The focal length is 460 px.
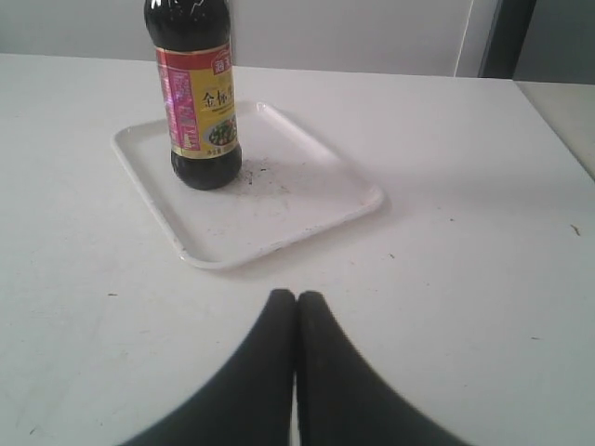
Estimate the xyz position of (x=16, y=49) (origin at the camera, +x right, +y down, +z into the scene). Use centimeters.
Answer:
(-72.7, -39.9, 120.1)

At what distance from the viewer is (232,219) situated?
40.0 centimetres

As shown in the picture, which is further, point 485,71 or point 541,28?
point 485,71

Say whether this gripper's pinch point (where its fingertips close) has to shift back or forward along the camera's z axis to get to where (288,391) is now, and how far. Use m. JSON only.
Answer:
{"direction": "back", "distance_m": 0.044}

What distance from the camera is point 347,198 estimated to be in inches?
16.86

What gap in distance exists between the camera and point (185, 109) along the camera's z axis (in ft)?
1.25

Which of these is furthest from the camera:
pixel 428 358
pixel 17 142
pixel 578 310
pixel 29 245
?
pixel 17 142

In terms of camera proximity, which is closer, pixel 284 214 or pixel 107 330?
pixel 107 330

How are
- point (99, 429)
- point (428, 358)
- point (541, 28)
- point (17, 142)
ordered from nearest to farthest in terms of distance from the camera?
point (99, 429) < point (428, 358) < point (17, 142) < point (541, 28)

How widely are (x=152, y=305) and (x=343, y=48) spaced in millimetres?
934

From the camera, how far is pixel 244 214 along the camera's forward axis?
0.41m

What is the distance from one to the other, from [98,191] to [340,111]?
11.98 inches

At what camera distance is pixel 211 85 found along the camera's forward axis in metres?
0.37

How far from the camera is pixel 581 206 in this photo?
42.7 cm

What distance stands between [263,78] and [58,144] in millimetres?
295

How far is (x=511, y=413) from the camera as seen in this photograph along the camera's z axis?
0.26m

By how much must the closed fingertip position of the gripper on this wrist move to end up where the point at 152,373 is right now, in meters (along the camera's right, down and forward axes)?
(-0.086, 0.071, 0.159)

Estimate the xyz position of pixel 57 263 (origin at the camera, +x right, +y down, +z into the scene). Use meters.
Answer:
(-0.183, 0.046, 0.355)

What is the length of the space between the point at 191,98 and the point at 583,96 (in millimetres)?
560

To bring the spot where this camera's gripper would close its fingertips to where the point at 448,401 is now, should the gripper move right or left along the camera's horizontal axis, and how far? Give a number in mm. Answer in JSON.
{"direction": "right", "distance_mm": 89}

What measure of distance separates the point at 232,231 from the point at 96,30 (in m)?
1.00

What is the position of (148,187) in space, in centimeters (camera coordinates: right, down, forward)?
(-14.1, -1.5, 43.7)

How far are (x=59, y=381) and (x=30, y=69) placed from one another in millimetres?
558

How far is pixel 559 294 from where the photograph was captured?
339mm

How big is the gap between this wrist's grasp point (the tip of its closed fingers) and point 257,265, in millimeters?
237

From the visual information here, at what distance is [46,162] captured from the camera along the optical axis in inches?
18.56

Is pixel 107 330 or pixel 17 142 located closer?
pixel 107 330
